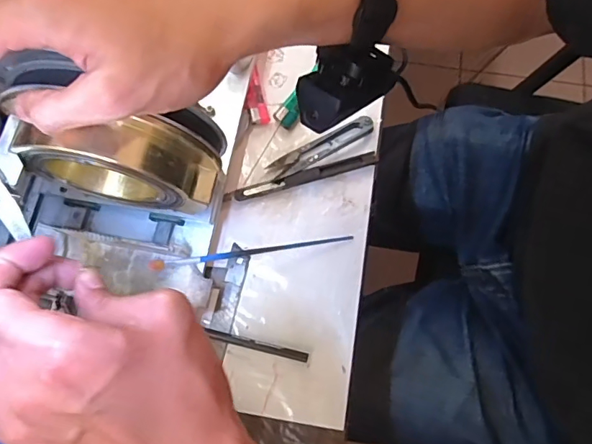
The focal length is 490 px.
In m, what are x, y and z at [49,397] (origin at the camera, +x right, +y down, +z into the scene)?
(-0.095, 0.067, 0.196)

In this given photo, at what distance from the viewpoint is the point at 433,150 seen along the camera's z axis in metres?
0.520

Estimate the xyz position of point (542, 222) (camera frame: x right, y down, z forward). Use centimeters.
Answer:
(24.2, 0.0, 47.8)

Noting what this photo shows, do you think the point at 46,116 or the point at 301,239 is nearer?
the point at 46,116

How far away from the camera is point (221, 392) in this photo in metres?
0.228

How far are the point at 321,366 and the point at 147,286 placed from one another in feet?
0.493

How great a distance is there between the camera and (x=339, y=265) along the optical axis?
0.412 m

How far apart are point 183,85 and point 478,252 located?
1.284 ft

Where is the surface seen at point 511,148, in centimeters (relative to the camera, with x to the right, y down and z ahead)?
(22.8, -7.8, 50.7)

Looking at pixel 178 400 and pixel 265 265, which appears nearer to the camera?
pixel 178 400

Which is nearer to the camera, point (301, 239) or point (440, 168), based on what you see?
point (301, 239)

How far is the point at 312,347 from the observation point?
15.57 inches

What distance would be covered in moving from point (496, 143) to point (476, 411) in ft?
0.876

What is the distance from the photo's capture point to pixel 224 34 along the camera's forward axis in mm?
215

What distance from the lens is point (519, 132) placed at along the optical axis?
0.508m

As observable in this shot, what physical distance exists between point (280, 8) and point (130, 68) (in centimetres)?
7.9

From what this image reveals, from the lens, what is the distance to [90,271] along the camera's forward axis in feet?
0.853

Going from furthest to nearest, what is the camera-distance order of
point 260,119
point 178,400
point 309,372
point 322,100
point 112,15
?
point 260,119
point 309,372
point 322,100
point 178,400
point 112,15

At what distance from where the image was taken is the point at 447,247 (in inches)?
22.85

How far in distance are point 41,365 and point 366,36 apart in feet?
0.729

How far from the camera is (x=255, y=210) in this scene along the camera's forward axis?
0.423 meters

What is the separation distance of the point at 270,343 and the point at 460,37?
0.878 feet

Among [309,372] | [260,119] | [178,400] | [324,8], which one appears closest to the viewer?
[178,400]
